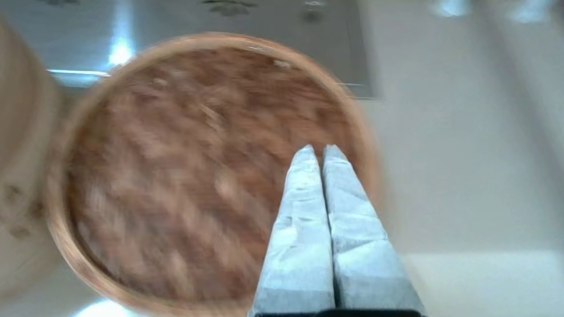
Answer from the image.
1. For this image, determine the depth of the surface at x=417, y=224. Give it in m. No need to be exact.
around 0.36 m
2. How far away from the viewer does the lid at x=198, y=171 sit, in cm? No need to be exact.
around 26 cm
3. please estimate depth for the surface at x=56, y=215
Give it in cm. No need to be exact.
around 24 cm
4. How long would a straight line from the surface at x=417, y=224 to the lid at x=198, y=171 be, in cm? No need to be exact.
around 26 cm
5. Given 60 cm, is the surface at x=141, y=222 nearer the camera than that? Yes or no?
yes
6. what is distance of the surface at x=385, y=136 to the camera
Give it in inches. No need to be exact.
around 17 in
